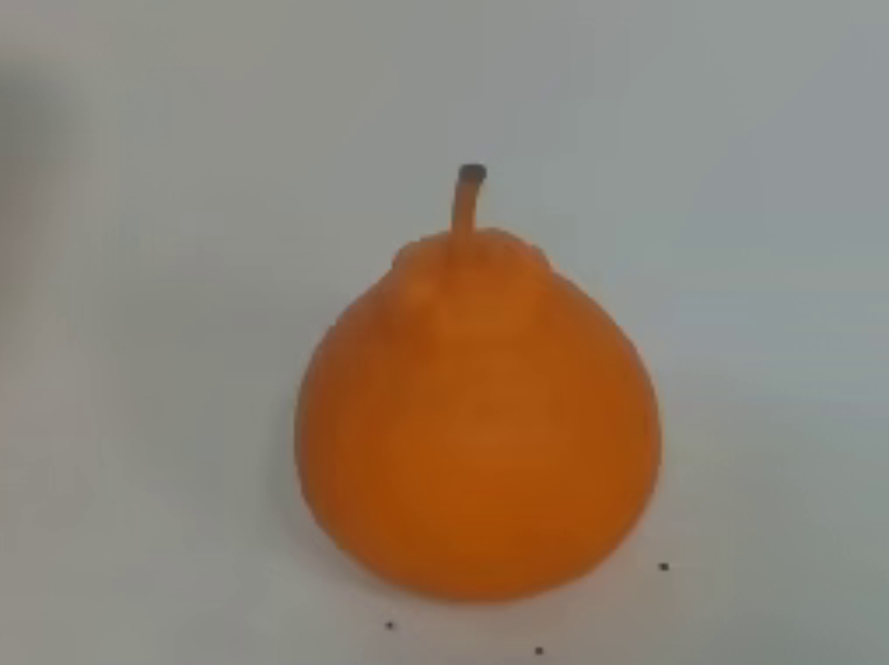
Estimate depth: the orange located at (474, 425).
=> 46.6 centimeters
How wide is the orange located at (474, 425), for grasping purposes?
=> 8.1 centimeters
